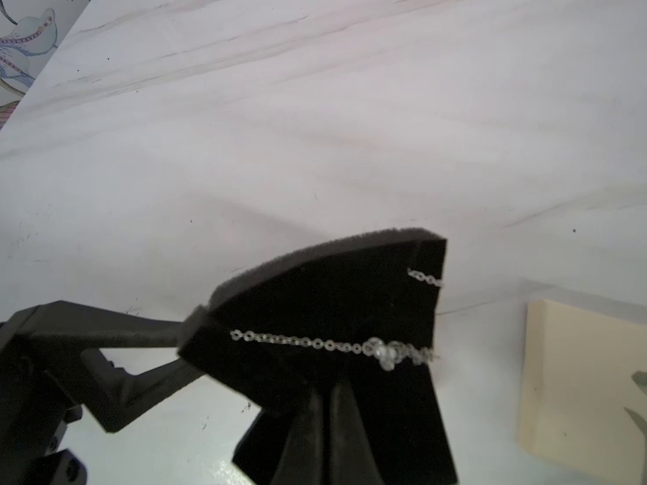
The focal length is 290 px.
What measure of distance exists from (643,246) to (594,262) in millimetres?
35

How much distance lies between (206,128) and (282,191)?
13.0 centimetres

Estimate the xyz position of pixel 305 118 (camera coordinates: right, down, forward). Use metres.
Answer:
(-0.020, -0.125, 0.309)

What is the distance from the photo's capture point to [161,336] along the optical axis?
4.92 inches

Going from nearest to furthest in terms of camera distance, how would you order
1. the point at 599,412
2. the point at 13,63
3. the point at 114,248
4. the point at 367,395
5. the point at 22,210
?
the point at 367,395
the point at 599,412
the point at 114,248
the point at 22,210
the point at 13,63

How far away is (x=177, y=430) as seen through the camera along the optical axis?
0.787 ft

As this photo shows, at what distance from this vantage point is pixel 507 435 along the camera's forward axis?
19.9 centimetres

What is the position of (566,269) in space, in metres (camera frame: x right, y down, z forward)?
(0.180, 0.018, 0.221)

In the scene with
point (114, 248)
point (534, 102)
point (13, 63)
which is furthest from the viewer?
point (13, 63)

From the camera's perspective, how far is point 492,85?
0.279 meters

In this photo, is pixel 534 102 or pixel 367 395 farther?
pixel 534 102

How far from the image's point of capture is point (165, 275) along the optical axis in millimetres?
285

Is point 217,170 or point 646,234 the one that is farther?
point 217,170

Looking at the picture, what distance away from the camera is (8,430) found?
89 mm

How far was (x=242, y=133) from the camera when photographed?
0.320m

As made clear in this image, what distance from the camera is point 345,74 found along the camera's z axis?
0.318 meters

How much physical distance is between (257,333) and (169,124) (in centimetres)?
35.3

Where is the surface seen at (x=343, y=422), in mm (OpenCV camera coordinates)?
(5, 42, 75)

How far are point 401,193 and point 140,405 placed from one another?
0.755 ft

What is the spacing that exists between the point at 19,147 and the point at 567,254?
0.635 m

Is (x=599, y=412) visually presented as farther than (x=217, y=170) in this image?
No

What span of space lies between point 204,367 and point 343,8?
406mm

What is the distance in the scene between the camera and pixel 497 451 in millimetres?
197
